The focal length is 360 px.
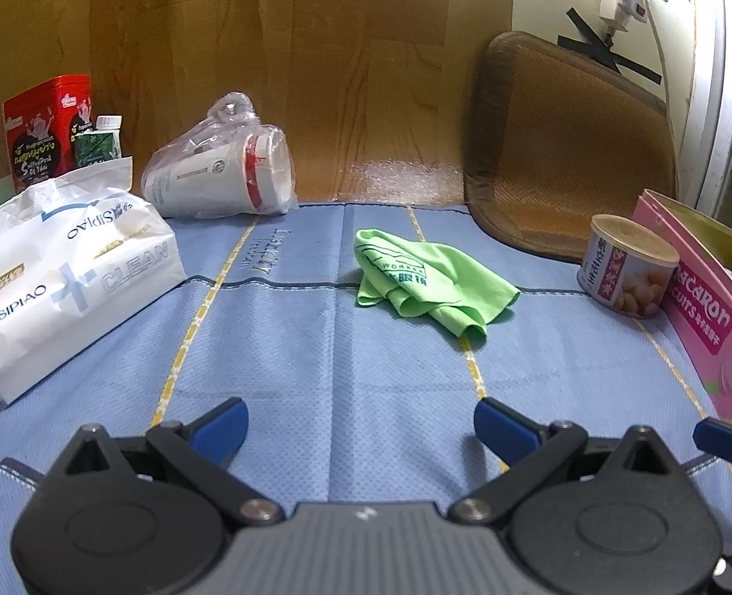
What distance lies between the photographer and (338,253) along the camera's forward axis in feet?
0.908

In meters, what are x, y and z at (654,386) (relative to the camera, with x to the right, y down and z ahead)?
(0.181, 0.053, 0.168)

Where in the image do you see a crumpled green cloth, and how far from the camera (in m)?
[426, 285], 0.215 m

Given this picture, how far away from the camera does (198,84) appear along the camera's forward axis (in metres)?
0.341

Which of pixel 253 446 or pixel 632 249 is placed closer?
pixel 253 446

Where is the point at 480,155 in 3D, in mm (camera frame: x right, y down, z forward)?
(141, -177, 410)

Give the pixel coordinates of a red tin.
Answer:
(46, 129)

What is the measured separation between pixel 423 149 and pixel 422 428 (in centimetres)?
36.7

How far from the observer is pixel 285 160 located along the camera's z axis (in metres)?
0.353

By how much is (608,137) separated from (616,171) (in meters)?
0.050

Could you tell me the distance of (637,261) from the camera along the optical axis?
0.209m

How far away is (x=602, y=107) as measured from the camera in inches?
14.09

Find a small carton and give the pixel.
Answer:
(99, 146)

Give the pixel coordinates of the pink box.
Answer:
(698,314)

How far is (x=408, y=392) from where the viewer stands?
6.52 inches

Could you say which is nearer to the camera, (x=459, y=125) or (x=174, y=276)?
(x=174, y=276)

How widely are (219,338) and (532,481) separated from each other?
0.558 ft

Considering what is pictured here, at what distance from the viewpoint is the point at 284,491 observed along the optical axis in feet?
0.392

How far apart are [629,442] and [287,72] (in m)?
0.439

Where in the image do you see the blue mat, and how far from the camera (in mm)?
(309, 333), 196 mm

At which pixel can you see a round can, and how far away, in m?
(627, 268), 0.216 m

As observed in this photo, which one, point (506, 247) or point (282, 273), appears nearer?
point (282, 273)

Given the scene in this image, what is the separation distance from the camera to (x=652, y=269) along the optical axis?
0.676 ft
